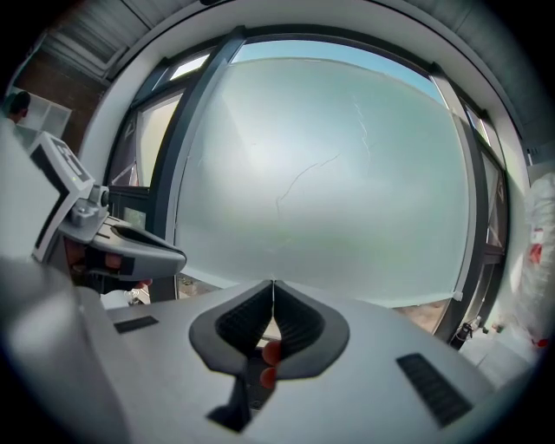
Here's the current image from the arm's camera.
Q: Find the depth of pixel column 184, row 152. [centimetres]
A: 49.9
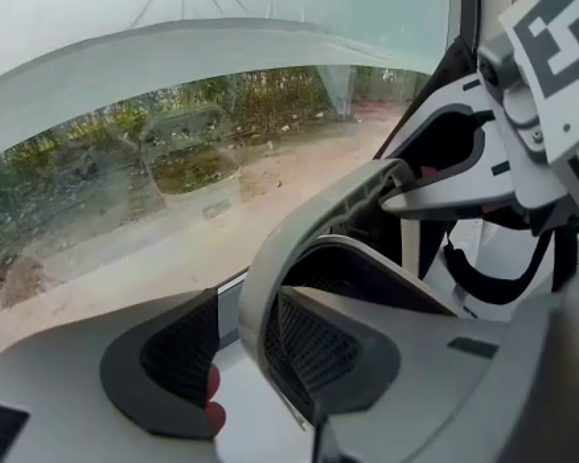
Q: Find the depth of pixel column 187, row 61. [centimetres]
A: 10.4
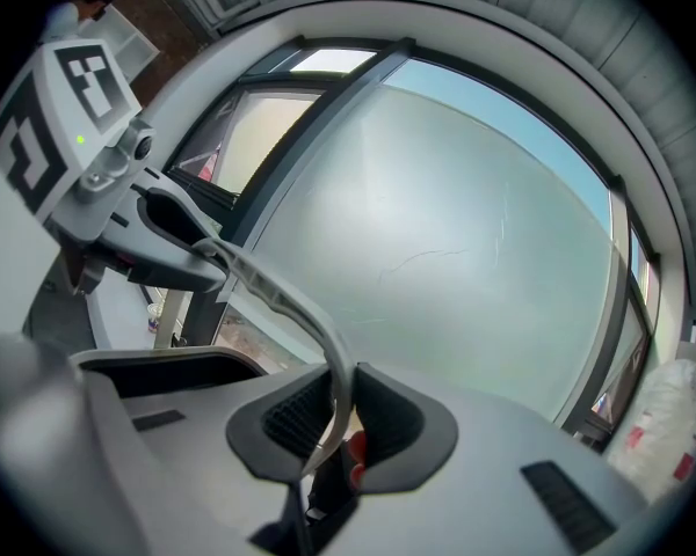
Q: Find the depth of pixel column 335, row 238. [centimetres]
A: 57.9
